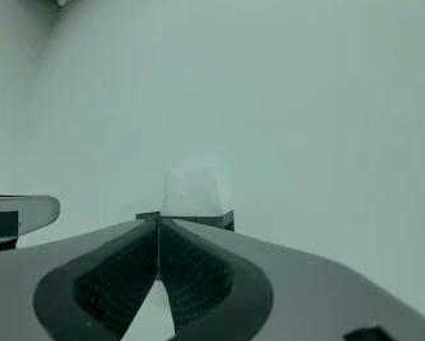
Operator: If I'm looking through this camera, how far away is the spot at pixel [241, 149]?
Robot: Approximately 0.435 metres.
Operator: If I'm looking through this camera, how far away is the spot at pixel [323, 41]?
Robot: Approximately 0.404 metres.
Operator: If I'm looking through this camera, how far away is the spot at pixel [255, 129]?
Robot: Approximately 0.432 metres.
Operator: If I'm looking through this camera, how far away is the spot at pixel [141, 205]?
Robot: Approximately 0.487 metres.
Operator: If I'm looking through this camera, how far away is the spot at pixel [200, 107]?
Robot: Approximately 0.475 metres.
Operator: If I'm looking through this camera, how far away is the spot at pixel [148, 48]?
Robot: Approximately 0.558 metres.
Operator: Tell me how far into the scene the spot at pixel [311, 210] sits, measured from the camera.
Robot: Approximately 0.384 metres.
